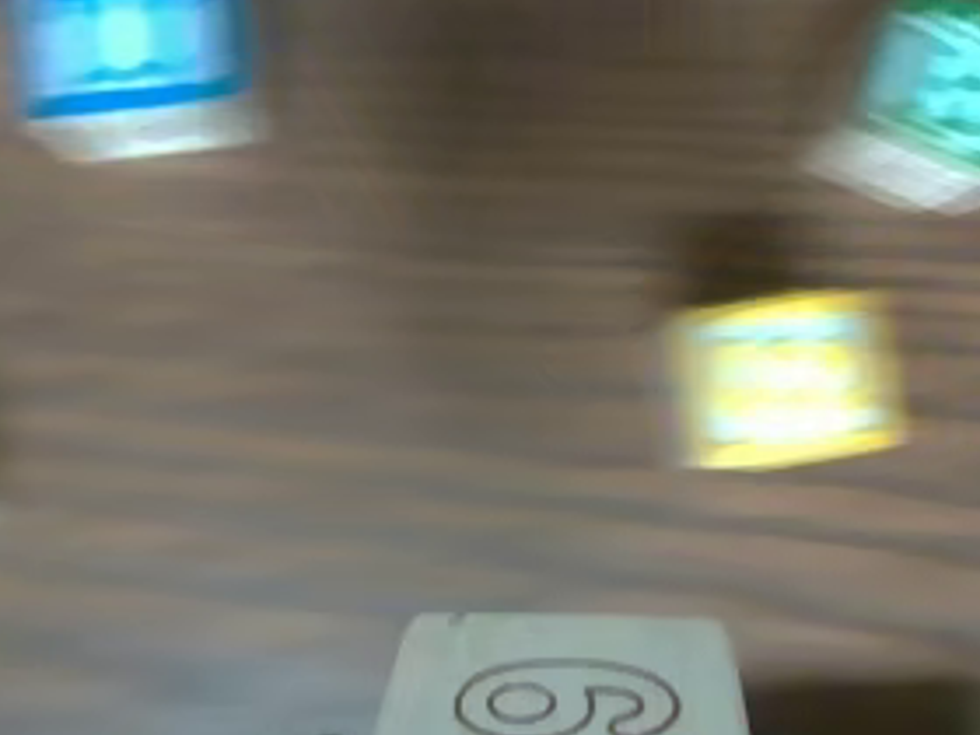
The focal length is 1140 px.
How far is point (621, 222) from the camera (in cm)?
24.1
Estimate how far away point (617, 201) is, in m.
0.242
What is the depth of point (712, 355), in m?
0.213
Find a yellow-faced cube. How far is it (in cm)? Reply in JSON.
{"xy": [785, 365], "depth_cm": 21.3}
